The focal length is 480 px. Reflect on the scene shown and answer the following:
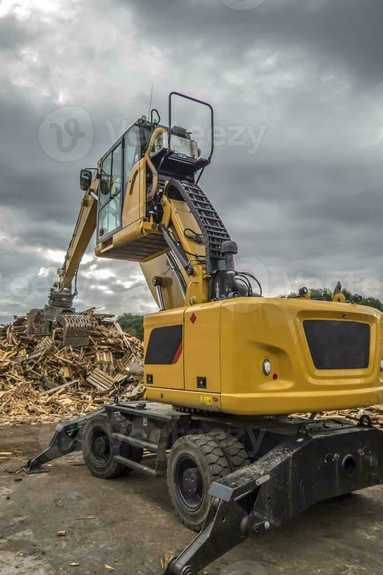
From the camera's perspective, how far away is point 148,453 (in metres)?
8.57

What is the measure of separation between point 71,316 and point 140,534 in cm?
1129

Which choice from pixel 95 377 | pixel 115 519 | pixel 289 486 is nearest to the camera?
pixel 289 486

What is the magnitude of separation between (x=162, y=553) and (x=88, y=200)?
904 cm

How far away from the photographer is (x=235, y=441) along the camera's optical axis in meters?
5.05

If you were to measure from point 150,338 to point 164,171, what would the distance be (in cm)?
258

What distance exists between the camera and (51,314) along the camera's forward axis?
15.7 m

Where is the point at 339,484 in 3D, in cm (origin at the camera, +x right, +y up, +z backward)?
(150, -200, -486)

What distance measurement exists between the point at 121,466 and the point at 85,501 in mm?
900

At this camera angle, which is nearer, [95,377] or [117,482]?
[117,482]

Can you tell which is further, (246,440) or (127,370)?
(127,370)

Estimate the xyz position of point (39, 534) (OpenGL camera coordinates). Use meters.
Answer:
(-1.55, -2.52, -4.85)

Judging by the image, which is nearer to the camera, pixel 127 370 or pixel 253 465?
pixel 253 465

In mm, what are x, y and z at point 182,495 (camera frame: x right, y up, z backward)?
(-97, -2247, -5166)

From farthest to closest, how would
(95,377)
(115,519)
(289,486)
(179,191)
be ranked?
(95,377), (179,191), (115,519), (289,486)

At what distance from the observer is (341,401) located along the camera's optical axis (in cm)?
511

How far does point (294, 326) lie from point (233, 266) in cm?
118

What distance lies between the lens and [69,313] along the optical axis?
15578 mm

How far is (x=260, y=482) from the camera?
4207 mm

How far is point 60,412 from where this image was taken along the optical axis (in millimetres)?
13387

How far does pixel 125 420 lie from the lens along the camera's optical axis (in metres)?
6.64

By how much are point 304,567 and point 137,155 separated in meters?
5.82

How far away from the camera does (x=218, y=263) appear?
6.07 meters
